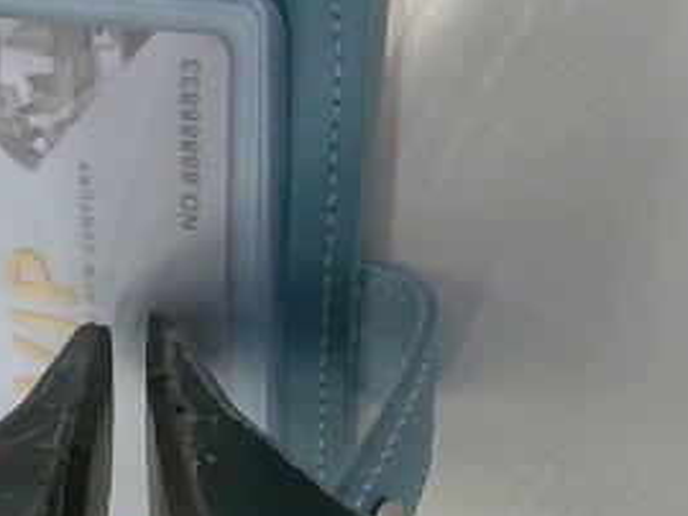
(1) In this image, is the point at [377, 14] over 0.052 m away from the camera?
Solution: Yes.
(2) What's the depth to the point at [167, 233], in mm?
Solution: 138 mm.
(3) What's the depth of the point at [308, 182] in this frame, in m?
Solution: 0.132 m.
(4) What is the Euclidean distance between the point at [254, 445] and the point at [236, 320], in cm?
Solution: 4.3 cm.
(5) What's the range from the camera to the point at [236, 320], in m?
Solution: 0.140 m.
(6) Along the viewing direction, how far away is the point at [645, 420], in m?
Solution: 0.135 m.
